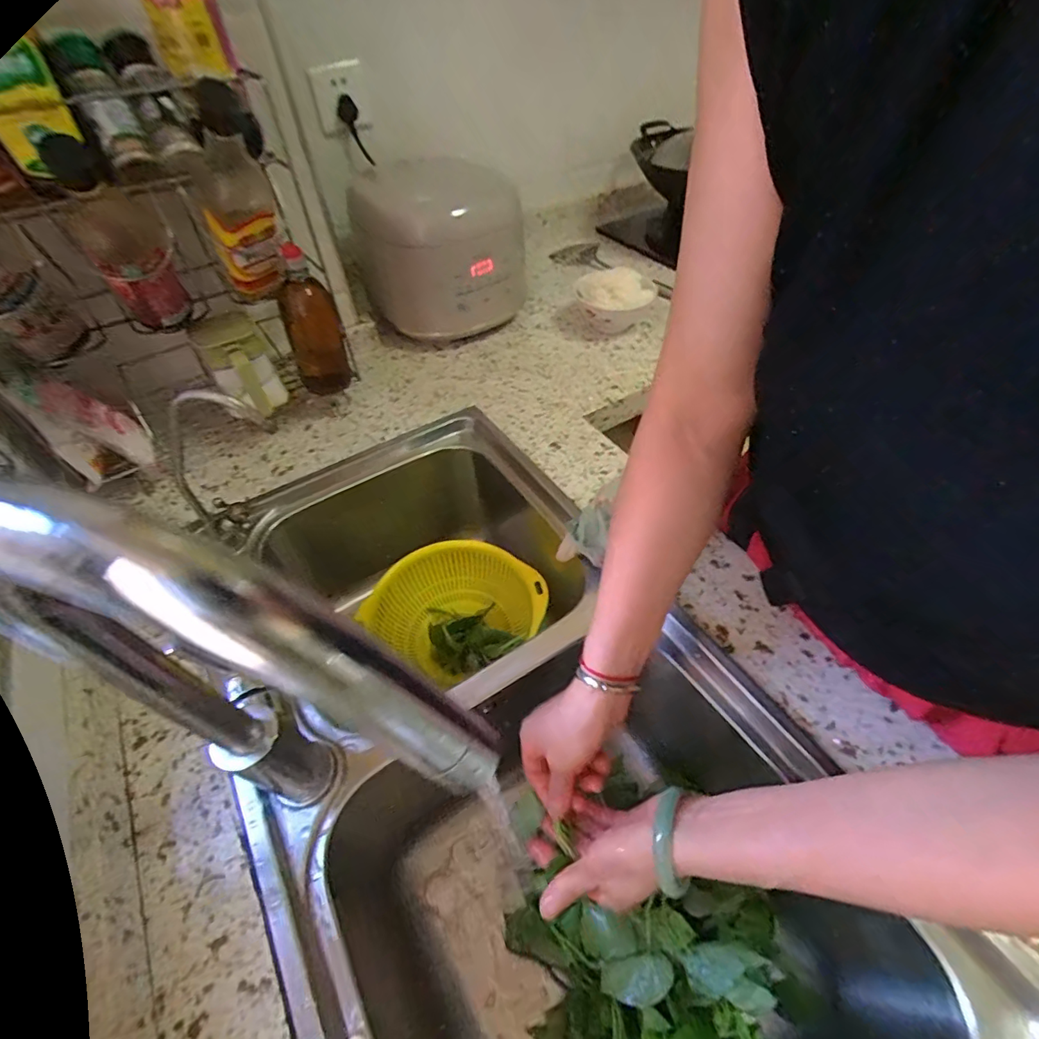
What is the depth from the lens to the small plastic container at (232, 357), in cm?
62.0
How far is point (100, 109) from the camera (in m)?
0.421
